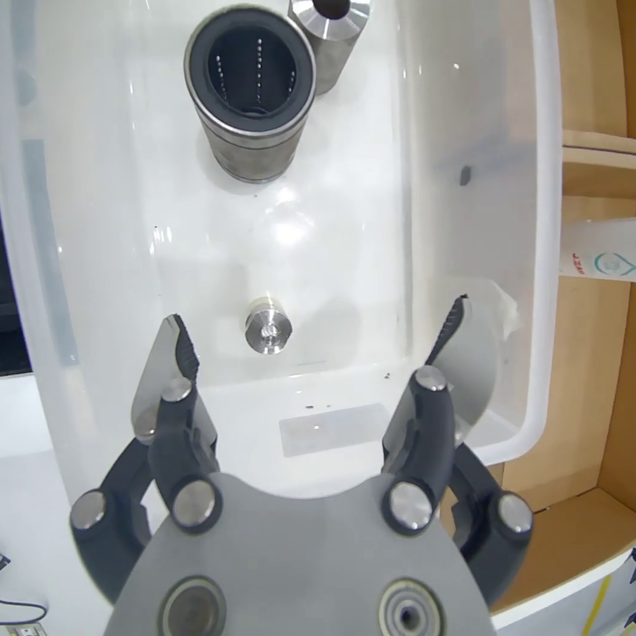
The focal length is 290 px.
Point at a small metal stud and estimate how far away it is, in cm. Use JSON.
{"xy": [269, 332], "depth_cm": 15.0}
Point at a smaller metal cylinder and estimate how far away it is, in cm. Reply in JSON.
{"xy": [329, 36], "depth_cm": 12.7}
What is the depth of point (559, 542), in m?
0.244
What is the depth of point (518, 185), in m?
0.117
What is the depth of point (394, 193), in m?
0.196
